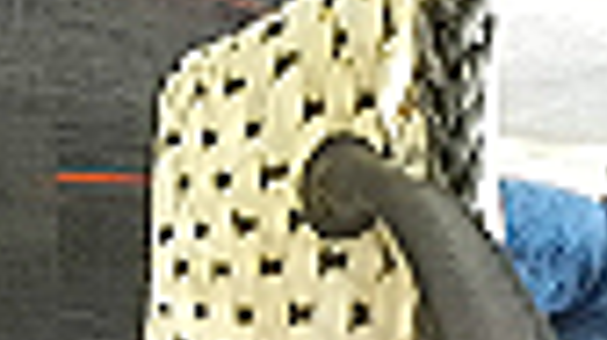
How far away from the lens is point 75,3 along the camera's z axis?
954 millimetres

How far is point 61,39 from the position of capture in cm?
92.9

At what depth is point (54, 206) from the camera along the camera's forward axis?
34.38 inches

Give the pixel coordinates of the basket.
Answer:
(292, 278)

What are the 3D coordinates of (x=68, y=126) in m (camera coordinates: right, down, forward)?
(-0.323, -0.059, 0.909)

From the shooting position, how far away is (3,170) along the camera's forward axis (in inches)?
33.02

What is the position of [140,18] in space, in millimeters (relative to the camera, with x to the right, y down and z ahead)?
(-251, -235, 1021)

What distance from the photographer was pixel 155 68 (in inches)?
40.09

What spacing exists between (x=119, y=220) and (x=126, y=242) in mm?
32

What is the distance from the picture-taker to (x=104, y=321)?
2.900ft

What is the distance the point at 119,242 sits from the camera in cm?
92.1

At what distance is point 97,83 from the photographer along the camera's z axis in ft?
3.119
